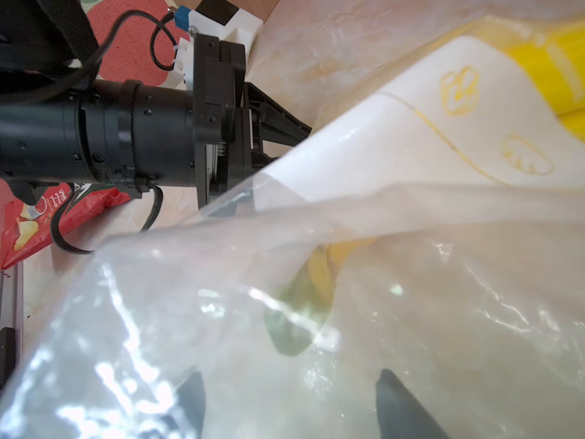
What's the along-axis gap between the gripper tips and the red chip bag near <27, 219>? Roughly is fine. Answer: 267 mm.
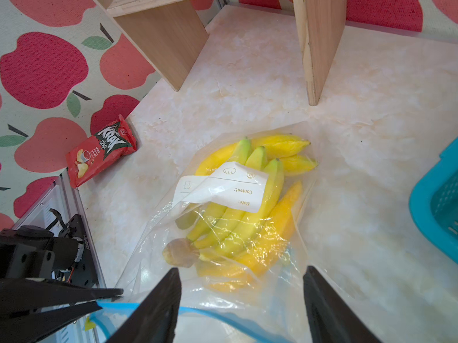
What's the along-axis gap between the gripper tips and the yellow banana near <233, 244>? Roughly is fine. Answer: 110 mm.
